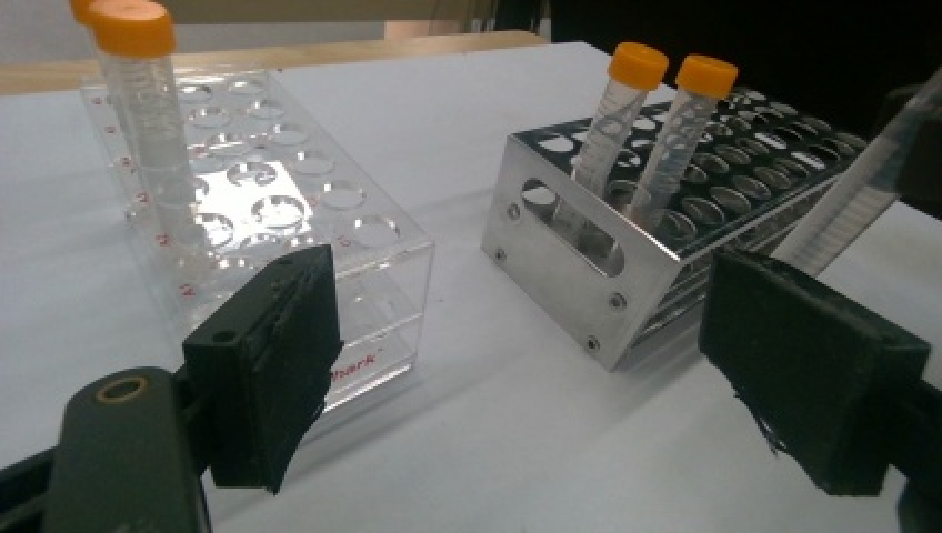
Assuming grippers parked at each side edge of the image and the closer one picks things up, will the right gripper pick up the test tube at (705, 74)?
yes
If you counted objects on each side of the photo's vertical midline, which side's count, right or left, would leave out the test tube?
left
